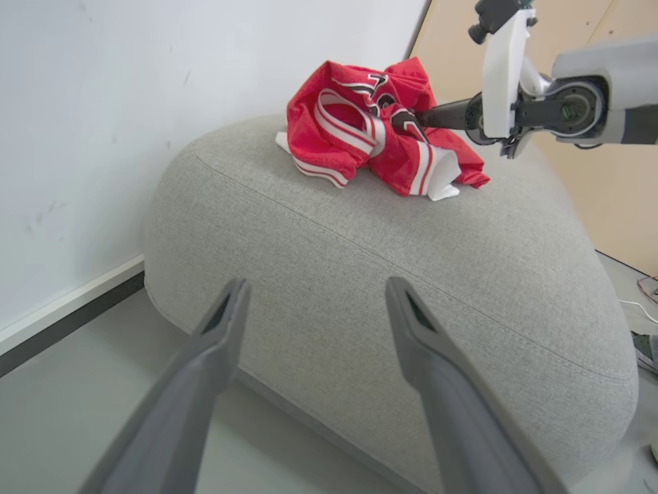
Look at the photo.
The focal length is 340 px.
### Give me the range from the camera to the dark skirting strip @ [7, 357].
Roughly 390 millimetres

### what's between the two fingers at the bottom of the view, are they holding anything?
they aren't holding anything, the fingers are apart with nothing gripped between them.

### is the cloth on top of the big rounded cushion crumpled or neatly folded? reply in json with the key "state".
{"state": "crumpled"}

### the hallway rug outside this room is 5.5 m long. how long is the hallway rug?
the hallway rug is 5.5 m long.

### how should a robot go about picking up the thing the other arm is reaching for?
pinch a loose fold of the fabric and lift it slowly, keeping clear of the other arm.

